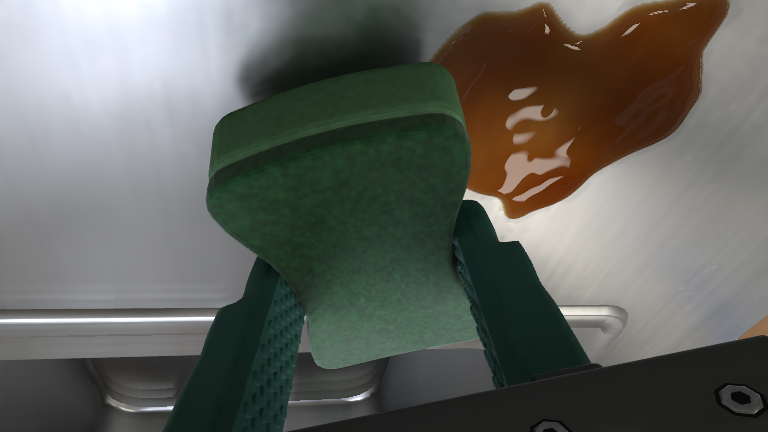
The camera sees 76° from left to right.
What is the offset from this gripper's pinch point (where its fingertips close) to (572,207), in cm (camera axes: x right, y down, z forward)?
(7.8, -1.4, 4.3)

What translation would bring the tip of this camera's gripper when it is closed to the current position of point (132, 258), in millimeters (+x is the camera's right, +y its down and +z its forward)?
(-92, 5, 34)

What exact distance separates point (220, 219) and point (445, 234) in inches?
2.17

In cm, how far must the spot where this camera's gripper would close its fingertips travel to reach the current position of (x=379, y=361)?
50.5

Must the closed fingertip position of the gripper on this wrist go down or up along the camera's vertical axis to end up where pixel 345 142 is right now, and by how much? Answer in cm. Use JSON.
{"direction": "up", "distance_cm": 2.7}

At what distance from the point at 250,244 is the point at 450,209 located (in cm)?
5.0

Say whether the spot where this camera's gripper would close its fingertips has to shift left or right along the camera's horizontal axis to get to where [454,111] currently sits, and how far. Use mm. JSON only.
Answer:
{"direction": "right", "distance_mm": 19}

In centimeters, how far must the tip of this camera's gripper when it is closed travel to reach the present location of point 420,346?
4.4

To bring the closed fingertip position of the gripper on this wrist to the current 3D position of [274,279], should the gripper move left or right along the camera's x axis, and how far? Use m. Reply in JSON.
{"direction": "left", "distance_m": 0.026}

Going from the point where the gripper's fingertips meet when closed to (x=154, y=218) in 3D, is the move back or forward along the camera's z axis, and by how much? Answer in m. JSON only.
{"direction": "forward", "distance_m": 0.021}

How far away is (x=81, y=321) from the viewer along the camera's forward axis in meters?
0.205

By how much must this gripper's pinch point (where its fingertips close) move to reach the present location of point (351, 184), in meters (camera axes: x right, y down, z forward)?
(-0.005, -0.018, -0.038)

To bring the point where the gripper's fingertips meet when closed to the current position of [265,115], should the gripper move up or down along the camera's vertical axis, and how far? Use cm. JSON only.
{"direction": "up", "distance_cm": 3.6}

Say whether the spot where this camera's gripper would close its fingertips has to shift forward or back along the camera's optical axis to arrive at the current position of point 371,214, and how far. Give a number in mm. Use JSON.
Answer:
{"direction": "back", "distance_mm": 30}

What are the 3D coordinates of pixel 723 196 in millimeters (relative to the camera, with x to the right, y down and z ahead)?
(139, -8, 202)

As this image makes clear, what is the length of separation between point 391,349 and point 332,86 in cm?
9.5

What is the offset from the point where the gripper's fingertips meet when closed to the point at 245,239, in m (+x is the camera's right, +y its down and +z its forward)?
(-0.031, -0.005, -0.032)

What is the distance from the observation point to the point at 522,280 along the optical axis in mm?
103

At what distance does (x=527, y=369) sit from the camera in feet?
0.265

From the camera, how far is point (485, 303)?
0.100m
